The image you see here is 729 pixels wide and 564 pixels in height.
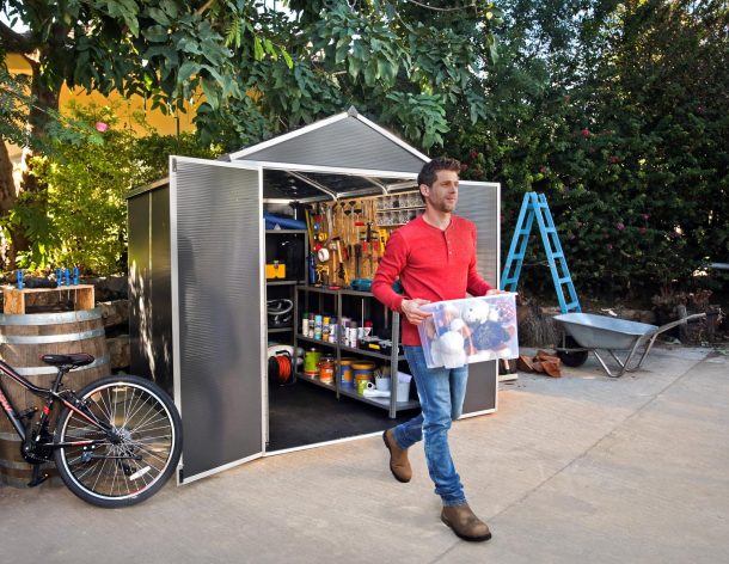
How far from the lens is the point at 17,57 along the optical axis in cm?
909

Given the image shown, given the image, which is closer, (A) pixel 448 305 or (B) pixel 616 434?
(A) pixel 448 305

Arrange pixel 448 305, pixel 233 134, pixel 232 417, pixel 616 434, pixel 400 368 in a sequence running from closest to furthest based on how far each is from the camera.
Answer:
1. pixel 448 305
2. pixel 232 417
3. pixel 616 434
4. pixel 400 368
5. pixel 233 134

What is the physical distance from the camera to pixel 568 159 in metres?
9.77

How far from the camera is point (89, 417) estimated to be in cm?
371

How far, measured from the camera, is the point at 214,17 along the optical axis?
198 inches

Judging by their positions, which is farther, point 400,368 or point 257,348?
point 400,368

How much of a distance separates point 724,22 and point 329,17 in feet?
24.9

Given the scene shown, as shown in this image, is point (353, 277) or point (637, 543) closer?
point (637, 543)

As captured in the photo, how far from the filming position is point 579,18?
35.2 ft

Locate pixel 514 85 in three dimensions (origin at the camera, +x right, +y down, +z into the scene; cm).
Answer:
(211, -277, 900)

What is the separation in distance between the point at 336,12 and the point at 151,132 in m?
3.14

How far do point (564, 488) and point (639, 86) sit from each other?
8157mm

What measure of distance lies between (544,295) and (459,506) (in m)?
7.86

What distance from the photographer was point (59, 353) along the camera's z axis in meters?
3.89

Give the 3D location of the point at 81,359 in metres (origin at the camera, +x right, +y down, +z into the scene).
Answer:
(-1.69, 0.46, 3.81)

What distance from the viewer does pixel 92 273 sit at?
7.18 metres

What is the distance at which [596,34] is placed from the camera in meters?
10.6

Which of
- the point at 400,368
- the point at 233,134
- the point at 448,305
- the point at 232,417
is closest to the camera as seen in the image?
the point at 448,305

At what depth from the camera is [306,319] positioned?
278 inches

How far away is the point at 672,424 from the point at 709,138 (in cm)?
606

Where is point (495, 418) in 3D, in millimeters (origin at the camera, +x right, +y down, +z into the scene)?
(1133, 1185, 5531)

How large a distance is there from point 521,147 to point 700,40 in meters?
3.39
